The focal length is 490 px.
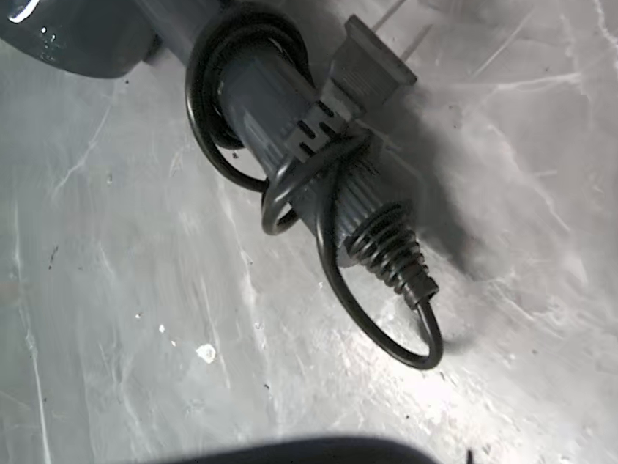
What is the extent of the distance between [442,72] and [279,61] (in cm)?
6.1

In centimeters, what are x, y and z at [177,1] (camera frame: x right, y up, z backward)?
(-4.8, 8.4, -21.0)

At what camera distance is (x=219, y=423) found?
0.260 meters

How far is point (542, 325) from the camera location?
0.499 ft

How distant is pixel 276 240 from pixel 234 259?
0.029 metres

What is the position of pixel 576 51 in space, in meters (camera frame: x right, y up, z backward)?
(0.087, 0.056, -0.145)

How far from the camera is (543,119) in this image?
0.152 meters

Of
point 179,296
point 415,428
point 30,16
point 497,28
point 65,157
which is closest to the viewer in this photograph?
point 497,28

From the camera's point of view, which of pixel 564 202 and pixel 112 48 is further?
pixel 112 48

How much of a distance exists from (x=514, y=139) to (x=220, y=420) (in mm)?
188

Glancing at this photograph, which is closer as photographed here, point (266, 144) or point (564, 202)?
point (564, 202)

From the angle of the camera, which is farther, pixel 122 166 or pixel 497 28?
pixel 122 166

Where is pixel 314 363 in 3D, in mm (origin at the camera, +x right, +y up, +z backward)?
(5, -53, -220)

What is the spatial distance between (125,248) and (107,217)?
2.5cm

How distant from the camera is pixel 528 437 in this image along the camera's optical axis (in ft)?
0.509

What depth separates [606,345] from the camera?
0.453ft

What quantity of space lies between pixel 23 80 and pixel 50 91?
3.9 cm

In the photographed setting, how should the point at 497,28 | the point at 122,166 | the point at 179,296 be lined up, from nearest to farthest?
1. the point at 497,28
2. the point at 179,296
3. the point at 122,166

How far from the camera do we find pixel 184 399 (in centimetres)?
27.8

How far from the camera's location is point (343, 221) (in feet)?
0.532

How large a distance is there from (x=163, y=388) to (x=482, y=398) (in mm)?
182

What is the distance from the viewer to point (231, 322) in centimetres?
25.6

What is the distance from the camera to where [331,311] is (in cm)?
21.4
